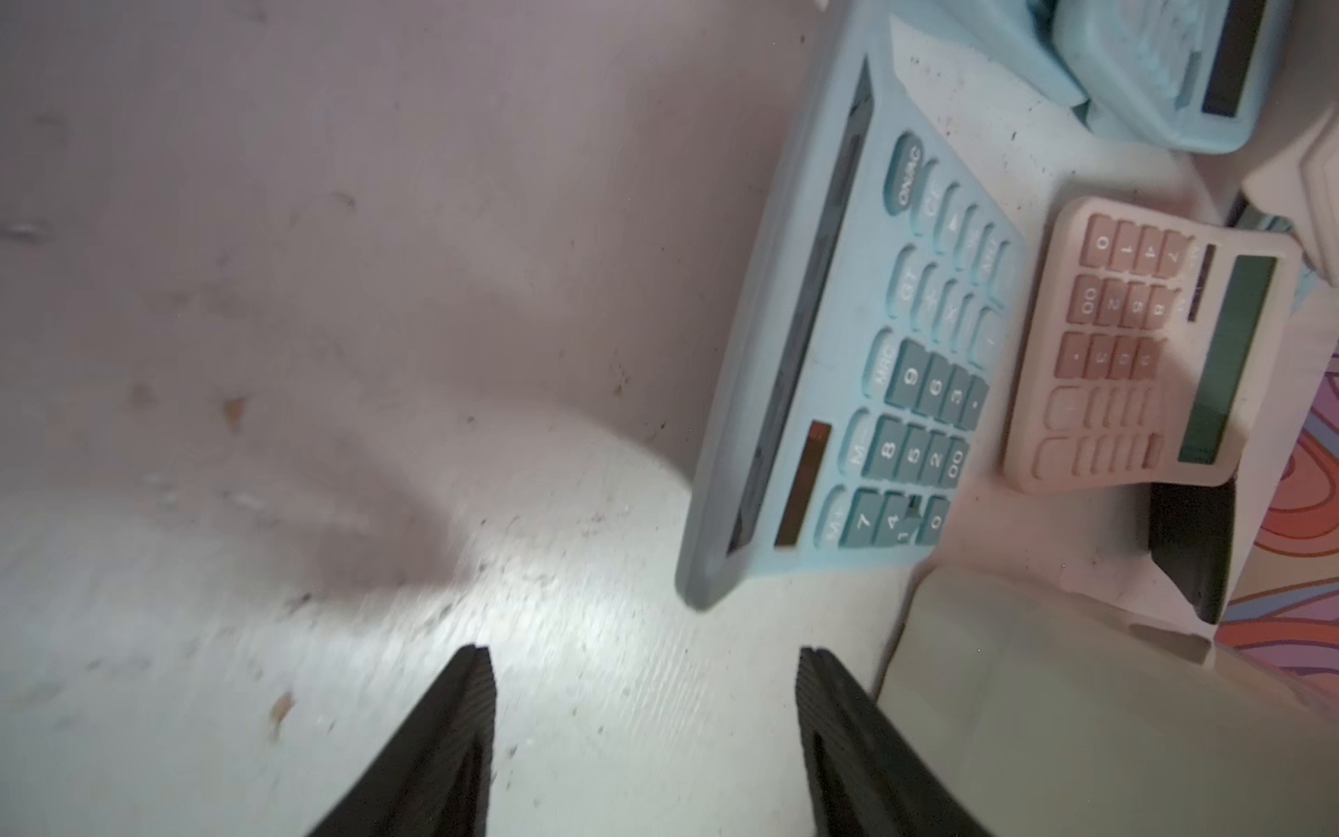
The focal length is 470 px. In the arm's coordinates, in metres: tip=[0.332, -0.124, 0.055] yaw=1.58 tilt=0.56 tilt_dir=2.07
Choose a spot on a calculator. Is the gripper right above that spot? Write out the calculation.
Calculator: pixel (1164, 294)
Where the gripper would land: (603, 578)
Offset right in the image: about 0.254 m
Offset up in the image: about 0.072 m
Image right, in the arm's axes = (cos(yaw), sin(yaw)) = (cos(1.58), sin(1.58)) = (-0.009, 1.000)
Image up, in the arm's axes = (-sin(yaw), cos(yaw)) = (-1.000, -0.009)
Move = offset right * image right + offset up * image up = 0.254 * (-0.009, 1.000) + 0.072 * (-1.000, -0.009) = (-0.074, 0.253) m
New position = tip + move = (0.332, -0.124) + (-0.074, 0.253) = (0.258, 0.129) m
Length of the move = sqrt((-0.074)^2 + 0.253^2) = 0.264 m
Lined up (within 0.02 m)? 0.264 >= 0.02, so no
